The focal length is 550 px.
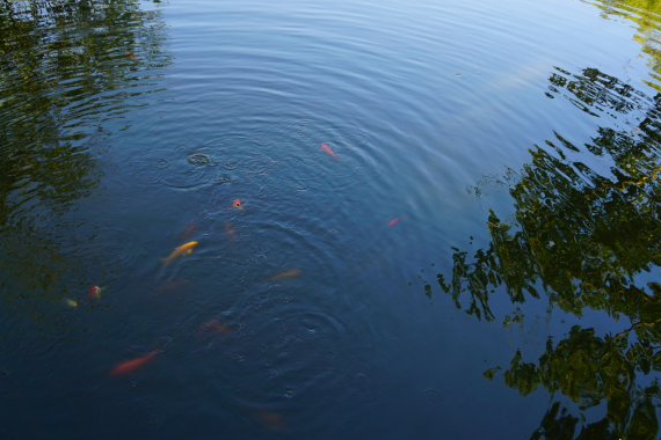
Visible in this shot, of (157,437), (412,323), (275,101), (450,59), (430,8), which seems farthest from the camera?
(430,8)

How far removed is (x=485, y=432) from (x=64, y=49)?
10581 mm

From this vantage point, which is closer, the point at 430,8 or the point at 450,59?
the point at 450,59

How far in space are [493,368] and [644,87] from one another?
8.15 meters

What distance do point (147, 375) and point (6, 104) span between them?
245 inches

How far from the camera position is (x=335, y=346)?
18.9 feet

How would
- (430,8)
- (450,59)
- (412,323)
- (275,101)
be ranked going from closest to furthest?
(412,323) → (275,101) → (450,59) → (430,8)

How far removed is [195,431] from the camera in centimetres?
505

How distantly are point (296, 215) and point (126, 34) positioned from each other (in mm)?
7334

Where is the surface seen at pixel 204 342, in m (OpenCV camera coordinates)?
(-1.26, 1.23, 5.71)

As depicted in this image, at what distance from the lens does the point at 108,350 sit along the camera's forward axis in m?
5.66

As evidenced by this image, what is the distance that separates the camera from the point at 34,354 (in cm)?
561

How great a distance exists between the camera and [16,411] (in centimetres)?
517

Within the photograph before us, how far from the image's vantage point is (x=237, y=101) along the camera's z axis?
31.6ft

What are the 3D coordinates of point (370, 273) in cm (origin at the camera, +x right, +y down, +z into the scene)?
(49, 64, 663)

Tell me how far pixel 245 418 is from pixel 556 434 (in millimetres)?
2896

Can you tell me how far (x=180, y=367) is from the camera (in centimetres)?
552

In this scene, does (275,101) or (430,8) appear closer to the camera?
(275,101)

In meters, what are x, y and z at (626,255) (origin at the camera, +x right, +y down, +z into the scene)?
(3.88, 0.46, 7.08)

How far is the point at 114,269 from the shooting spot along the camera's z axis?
21.3 feet

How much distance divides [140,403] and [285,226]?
272 centimetres

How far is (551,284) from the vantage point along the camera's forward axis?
21.9 feet

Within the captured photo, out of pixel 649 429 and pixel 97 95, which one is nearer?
pixel 649 429
